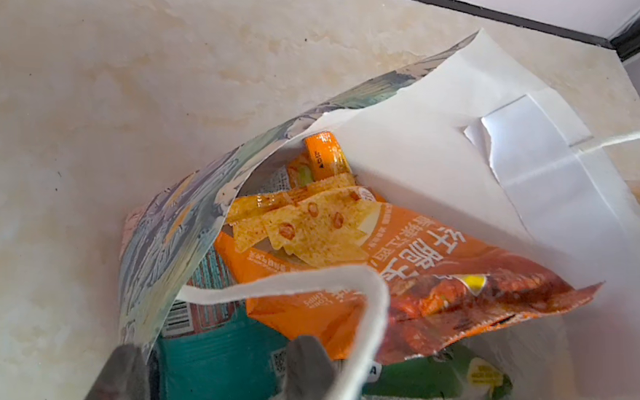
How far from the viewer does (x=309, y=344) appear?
9.6 centimetres

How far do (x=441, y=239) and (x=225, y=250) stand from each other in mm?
106

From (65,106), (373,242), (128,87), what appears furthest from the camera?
(128,87)

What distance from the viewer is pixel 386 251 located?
25.3 cm

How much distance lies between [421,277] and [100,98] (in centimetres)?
31.4

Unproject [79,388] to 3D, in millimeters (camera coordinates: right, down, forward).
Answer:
(-169, 122, 342)

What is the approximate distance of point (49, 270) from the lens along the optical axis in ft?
1.144

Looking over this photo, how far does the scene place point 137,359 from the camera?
8.9 cm

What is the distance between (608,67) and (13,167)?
0.866 m

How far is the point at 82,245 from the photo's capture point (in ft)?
1.200

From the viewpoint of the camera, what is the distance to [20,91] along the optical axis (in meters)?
0.369

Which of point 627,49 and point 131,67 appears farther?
point 627,49

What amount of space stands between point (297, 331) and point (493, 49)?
0.148m

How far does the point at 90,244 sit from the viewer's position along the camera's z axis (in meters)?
0.370

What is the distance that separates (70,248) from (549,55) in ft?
2.347

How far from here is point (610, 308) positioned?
258 mm

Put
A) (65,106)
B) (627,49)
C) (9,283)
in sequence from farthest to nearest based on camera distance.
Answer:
(627,49)
(65,106)
(9,283)

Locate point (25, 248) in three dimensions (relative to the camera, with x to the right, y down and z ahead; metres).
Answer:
(-0.220, 0.037, 0.343)

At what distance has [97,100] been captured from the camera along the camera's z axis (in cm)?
40.3

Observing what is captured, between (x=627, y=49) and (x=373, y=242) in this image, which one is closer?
(x=373, y=242)

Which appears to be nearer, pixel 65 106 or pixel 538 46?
pixel 65 106

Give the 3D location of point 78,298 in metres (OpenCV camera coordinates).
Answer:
(-0.180, 0.070, 0.355)
